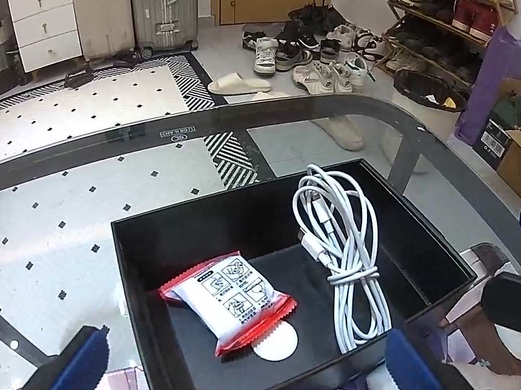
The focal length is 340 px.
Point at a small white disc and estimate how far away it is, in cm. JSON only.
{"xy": [277, 344], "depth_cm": 20.0}
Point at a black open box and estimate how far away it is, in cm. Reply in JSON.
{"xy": [163, 306], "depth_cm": 21.1}
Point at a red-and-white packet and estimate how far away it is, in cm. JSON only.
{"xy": [231, 300], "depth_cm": 19.7}
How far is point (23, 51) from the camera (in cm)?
125.8
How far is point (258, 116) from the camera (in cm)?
41.5
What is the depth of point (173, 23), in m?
1.468
